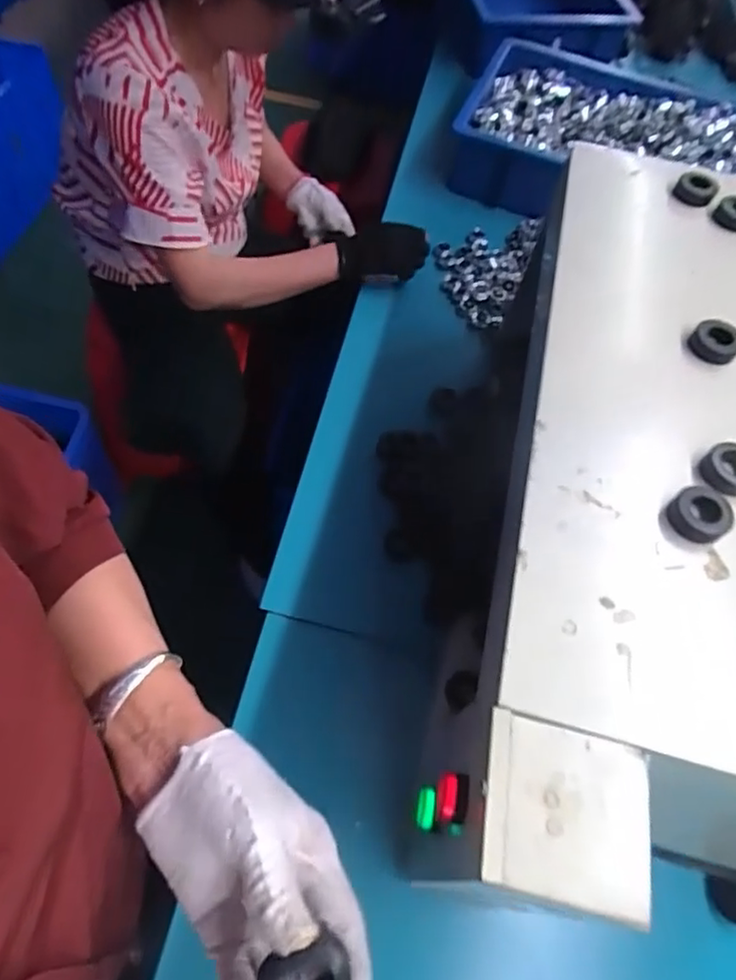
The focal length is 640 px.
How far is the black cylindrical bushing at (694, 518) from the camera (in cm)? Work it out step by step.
Edge pixels: (678, 492), (722, 537)
Physical size ≈ 4.2 cm
Size in the image = √((722 - 678)² + (537 - 492)²) = 63 px
Depth = focal length · physical size / size in the image = 640 · 4.2 / 63 = 42.7 cm
